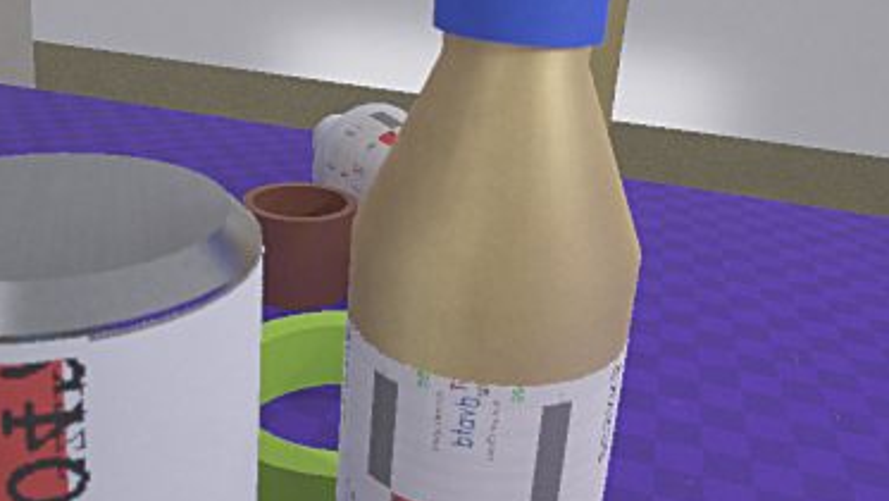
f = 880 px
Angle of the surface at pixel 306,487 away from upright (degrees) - 0 degrees
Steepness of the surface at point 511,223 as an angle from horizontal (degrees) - 67 degrees
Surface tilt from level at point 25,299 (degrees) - 45 degrees
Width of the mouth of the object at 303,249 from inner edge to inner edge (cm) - 4.2 cm
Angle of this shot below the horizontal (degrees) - 22 degrees
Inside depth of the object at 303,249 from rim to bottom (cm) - 4.0 cm
